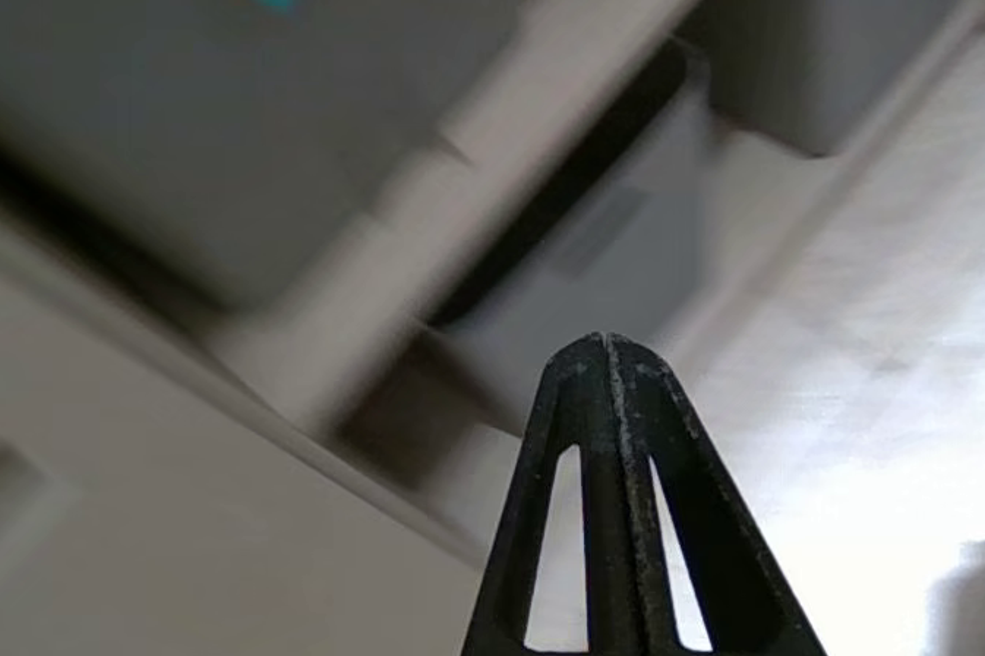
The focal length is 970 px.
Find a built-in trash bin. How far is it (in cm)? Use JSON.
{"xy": [589, 270], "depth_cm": 67.8}
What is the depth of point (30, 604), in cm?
39.7
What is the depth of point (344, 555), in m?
0.578
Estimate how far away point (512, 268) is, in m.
0.641
